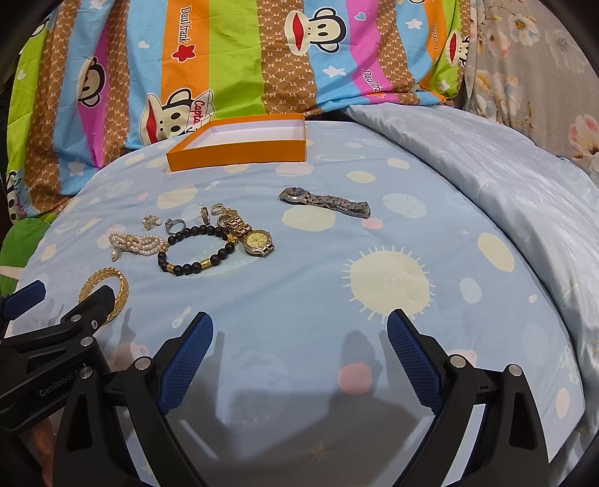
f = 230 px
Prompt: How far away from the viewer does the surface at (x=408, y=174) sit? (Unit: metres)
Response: around 0.280m

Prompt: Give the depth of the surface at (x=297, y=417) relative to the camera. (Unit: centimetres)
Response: around 9.6cm

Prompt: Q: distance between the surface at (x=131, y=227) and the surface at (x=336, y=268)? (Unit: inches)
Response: around 8.7in

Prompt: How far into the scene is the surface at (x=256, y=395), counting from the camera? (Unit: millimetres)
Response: around 104mm

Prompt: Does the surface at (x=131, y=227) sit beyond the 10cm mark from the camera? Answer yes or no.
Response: yes

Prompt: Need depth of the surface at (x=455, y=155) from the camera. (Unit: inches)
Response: around 11.0in

